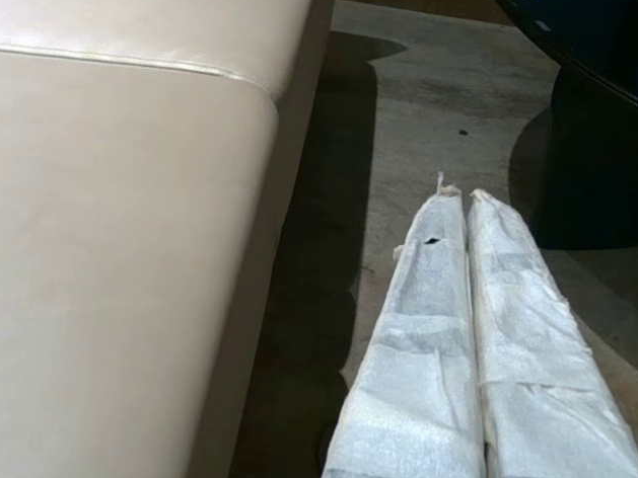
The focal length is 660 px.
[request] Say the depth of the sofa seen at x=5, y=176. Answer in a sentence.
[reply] I'd estimate 48.6 centimetres.
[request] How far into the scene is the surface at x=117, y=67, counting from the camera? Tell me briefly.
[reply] About 63.3 centimetres.
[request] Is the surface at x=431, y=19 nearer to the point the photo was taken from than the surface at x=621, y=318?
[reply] No.
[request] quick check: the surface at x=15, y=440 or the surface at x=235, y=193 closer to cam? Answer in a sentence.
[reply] Pretty sure it's the surface at x=15, y=440.
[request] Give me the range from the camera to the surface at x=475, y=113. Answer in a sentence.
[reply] It's 144.9 centimetres away.
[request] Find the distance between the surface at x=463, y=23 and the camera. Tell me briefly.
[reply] About 178.6 centimetres.
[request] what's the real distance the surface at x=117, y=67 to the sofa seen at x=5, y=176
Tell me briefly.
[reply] 18.9 centimetres or so.
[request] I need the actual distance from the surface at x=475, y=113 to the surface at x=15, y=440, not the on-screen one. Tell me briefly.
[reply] Around 127.5 centimetres, point to point.
